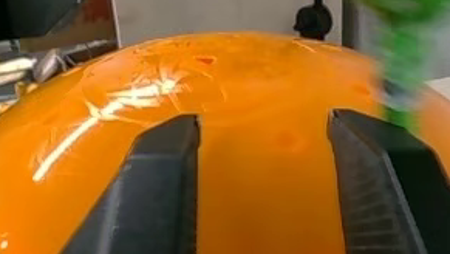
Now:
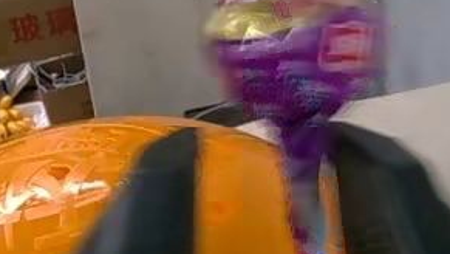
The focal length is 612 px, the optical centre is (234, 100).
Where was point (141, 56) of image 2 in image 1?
hidden
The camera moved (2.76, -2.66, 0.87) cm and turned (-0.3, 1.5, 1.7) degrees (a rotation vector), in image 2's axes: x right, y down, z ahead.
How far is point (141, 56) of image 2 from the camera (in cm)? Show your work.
Match in image 1: hidden, so can't triangulate
Estimated depth ~ 105.6 cm
